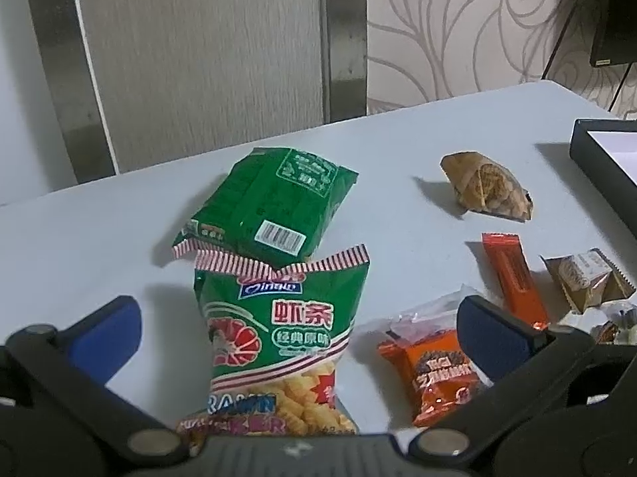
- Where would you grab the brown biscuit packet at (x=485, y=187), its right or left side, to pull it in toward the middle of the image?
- Left
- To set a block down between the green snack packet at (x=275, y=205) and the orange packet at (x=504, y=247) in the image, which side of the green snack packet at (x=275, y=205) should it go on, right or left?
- Right
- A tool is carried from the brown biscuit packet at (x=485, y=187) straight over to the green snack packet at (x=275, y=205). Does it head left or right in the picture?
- Left
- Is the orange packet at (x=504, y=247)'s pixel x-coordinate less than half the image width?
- No
